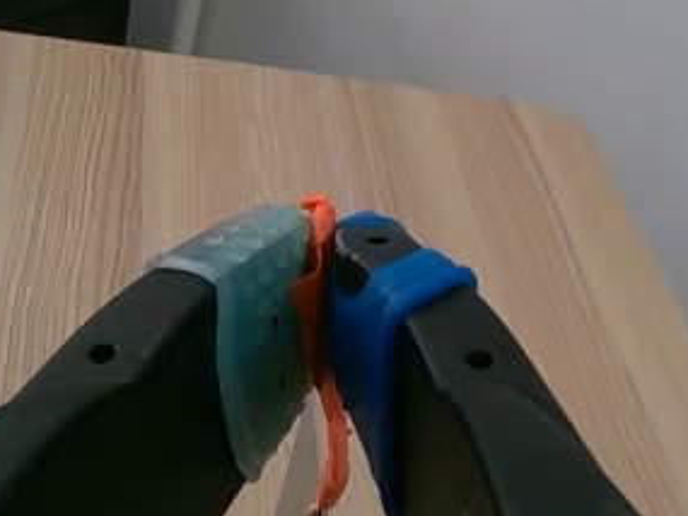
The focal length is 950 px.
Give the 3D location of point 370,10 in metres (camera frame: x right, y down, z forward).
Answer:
(0.035, -0.317, 1.200)

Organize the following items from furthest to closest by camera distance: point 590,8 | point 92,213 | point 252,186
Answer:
point 590,8, point 252,186, point 92,213

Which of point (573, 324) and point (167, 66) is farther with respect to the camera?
point (167, 66)

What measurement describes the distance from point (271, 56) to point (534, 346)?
82.3 centimetres

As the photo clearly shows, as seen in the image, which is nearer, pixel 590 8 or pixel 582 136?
pixel 582 136

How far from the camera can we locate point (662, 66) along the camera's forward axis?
989mm

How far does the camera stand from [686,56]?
0.97m

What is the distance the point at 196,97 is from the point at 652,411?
0.41 m

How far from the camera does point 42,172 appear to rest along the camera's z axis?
2.099 feet

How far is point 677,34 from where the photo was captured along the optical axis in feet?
3.16

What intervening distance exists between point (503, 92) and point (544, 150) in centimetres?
34.6

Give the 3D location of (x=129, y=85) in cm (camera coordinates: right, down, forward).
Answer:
(-16.2, -13.1, 72.5)

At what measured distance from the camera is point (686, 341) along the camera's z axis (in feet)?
2.22

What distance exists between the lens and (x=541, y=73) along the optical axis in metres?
1.09

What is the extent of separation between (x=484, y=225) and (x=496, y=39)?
46.1 cm

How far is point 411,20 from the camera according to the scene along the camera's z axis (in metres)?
1.16

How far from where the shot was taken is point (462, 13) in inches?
43.88
